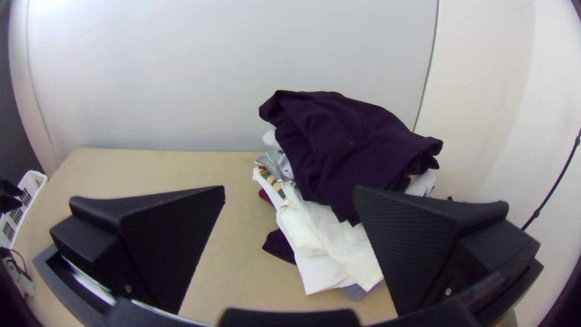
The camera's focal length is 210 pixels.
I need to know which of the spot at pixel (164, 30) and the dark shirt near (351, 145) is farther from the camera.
the spot at pixel (164, 30)
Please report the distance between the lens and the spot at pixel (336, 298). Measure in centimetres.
27.0 centimetres
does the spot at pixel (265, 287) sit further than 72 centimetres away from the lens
no
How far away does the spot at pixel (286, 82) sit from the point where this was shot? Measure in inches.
22.4 inches
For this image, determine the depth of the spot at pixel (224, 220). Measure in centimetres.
40.8 centimetres
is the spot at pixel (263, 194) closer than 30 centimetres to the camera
no
